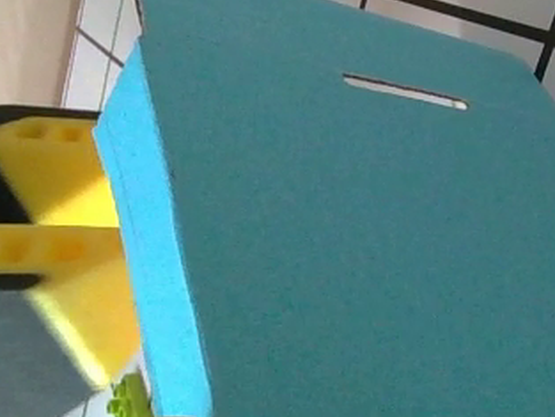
- Which one's nearer, the spot at (18, 199) or the spot at (224, 396)?
- the spot at (224, 396)
- Can you tell how far the spot at (164, 94) is from the camera, in inches?
- roughly 4.8 inches
- what is distance of the spot at (350, 245) to the camera
(in inches)
- roughly 4.7 inches
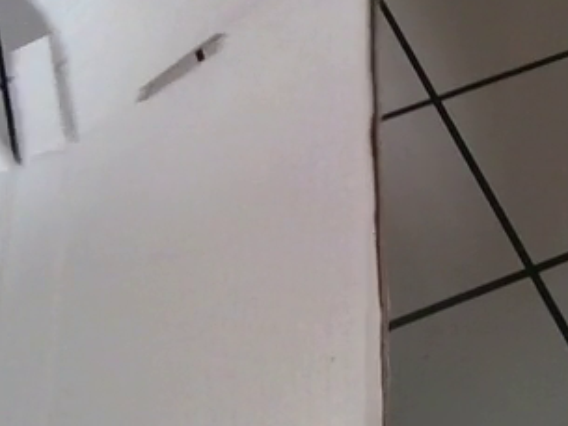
- Which one's nearer, the spot at (423, 404) or the spot at (436, 95)?
- the spot at (423, 404)
- Can you tell how far the spot at (561, 157) is from the camera, in inches?
- roughly 12.9 inches
- what is distance of the spot at (554, 315) to the camera
(in inches)
- roughly 11.5 inches
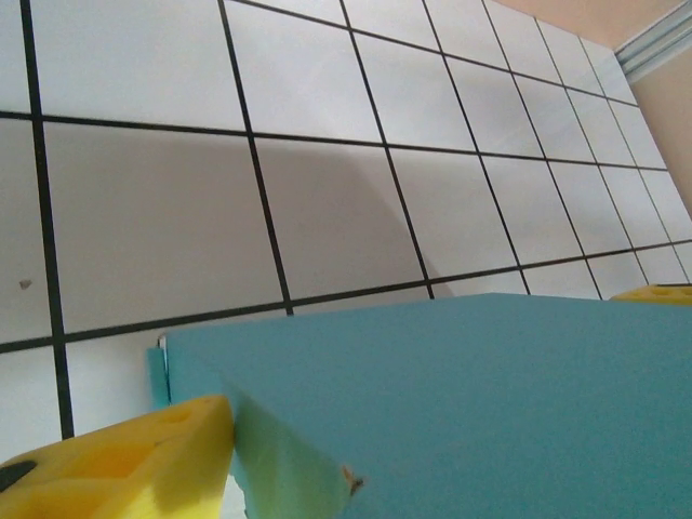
- Which one's nearer, the spot at (418, 471) or the spot at (640, 164)?
- the spot at (418, 471)
- Can you tell how far the spot at (385, 371) is from the camera, in inches?
- roughly 4.4 inches
- what is distance of the spot at (63, 133) to the camera
(in inches)
- roughly 7.5 inches
